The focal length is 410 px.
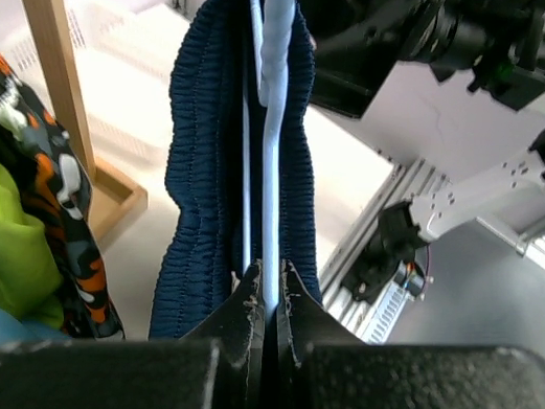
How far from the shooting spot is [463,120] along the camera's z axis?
2.797ft

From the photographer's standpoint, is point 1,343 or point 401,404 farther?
point 1,343

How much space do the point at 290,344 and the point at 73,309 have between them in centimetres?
51.4

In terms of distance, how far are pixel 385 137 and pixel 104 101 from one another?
2.094ft

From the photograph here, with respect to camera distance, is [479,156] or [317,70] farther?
[479,156]

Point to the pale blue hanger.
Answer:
[275,118]

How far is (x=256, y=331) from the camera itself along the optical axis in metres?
0.082

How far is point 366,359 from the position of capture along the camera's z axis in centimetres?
3.2

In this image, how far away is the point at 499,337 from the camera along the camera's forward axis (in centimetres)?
75.9

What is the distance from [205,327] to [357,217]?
0.777 m

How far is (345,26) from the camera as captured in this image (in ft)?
1.010

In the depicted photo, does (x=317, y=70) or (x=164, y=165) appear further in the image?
(x=164, y=165)

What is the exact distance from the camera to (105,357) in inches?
1.27

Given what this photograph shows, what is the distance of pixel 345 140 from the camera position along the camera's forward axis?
95.0cm

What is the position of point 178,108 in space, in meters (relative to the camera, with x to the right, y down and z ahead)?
(-0.049, -0.050, 0.212)

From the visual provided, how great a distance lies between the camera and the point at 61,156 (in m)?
0.302

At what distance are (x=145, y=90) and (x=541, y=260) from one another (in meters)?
0.940

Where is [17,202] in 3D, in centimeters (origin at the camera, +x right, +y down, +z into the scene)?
(-18.7, -0.2, 29.6)
